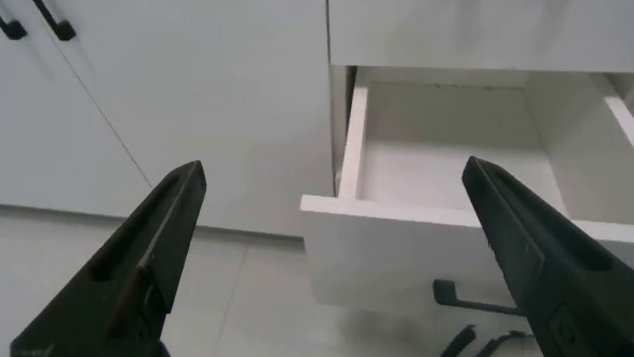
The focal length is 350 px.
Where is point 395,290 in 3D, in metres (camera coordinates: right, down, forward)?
(0.080, 0.115, 0.355)

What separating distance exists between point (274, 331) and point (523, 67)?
64.6 cm

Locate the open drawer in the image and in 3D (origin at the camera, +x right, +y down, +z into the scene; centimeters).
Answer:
(453, 258), at (11.3, 6.7, 29.3)

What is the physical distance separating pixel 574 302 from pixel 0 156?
2.994ft

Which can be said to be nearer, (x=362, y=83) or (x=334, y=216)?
(x=334, y=216)

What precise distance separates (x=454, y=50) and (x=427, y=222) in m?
0.239

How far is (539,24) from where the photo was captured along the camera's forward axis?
1.214 ft

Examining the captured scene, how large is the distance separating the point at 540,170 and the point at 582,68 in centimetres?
17.9

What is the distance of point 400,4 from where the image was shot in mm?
372

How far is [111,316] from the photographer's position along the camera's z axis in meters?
0.064

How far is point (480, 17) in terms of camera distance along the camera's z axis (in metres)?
0.372

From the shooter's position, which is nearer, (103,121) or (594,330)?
(594,330)

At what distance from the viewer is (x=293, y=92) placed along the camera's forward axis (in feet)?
1.553

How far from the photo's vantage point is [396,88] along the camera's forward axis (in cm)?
67.3

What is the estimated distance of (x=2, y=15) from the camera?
0.435 meters

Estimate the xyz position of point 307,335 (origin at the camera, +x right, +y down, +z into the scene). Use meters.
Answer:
(-0.023, 0.331, 0.721)

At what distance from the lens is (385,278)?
0.340 meters
